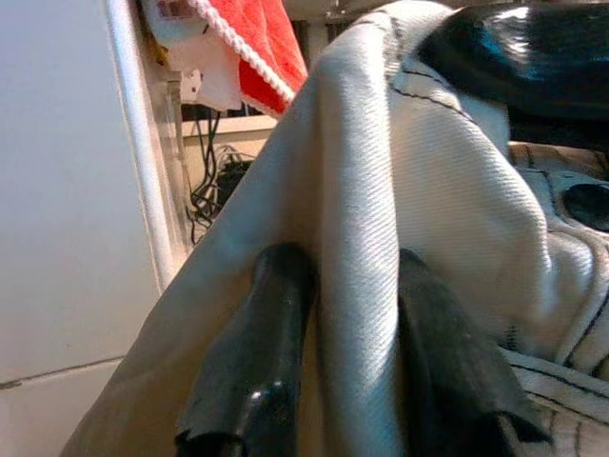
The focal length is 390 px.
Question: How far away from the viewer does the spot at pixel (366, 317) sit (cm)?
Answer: 7.0 cm

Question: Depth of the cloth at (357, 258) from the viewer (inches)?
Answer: 2.9 in

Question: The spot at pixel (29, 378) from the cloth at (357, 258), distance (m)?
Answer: 0.297 m

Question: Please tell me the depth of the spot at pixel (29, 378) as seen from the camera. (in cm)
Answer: 26.6 cm

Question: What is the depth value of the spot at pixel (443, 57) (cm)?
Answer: 9.2 cm

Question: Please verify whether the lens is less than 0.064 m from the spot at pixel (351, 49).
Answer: No

